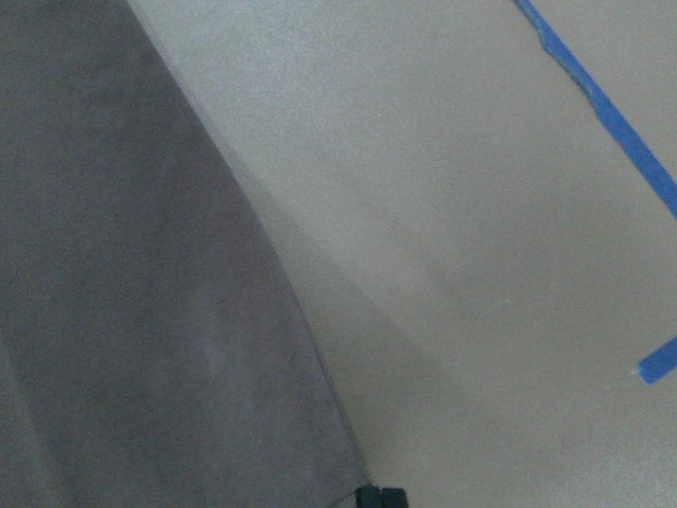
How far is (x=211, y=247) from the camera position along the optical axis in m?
0.223

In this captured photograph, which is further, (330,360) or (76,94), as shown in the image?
(76,94)

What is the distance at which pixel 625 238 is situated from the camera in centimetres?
21.6

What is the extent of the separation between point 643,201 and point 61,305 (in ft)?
0.873

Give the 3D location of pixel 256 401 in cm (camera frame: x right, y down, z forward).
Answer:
(-3.6, 6.4, 20.9)

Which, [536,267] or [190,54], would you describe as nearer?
[536,267]

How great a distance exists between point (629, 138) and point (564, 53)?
5.0 centimetres

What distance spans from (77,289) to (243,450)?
10.5cm

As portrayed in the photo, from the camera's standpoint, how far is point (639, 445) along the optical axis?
20.1cm

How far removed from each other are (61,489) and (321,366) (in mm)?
122

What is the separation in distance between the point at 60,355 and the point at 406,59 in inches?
8.26

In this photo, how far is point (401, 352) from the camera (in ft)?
0.695

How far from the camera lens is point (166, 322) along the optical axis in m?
0.218

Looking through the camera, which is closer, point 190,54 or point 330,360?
point 330,360

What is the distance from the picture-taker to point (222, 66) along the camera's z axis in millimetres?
238

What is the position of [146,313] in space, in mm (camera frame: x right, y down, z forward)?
(-87, 28, 220)

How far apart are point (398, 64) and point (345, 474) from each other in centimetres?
18.6

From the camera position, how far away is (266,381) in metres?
0.210

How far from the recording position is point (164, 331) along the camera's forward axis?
0.218 m

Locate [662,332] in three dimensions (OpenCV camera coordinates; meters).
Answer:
(0.138, 0.034, 0.208)

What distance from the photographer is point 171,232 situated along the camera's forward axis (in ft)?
0.739
